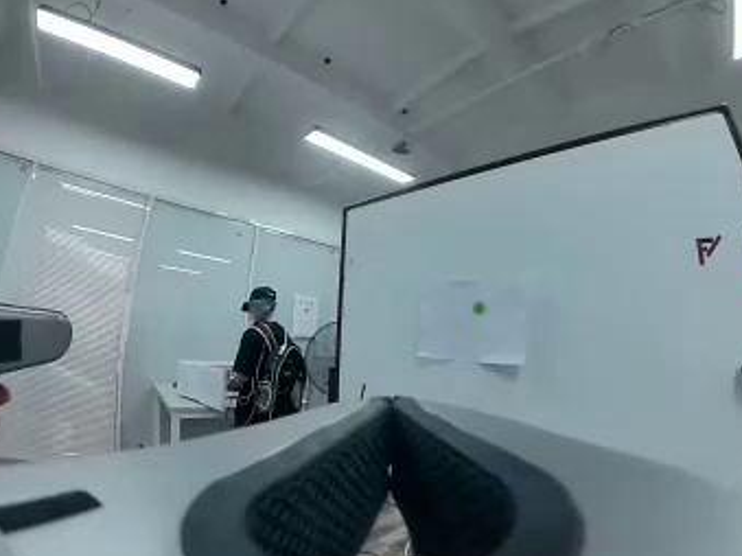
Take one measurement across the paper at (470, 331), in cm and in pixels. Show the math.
Physical size ~ 21.6 cm
Opposite edges: (470, 281), (470, 362)
Size in pixels = 362 - 281 = 81 px
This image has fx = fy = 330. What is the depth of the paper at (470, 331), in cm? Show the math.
Distance = focal length * physical size / size in pixels = 330 * 21.6 / 81 = 88.0 cm
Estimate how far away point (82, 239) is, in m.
2.401
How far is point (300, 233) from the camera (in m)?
4.212
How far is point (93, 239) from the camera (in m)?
2.473
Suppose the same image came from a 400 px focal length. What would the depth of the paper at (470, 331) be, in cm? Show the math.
Distance = focal length * physical size / size in pixels = 400 * 21.6 / 81 = 106.7 cm
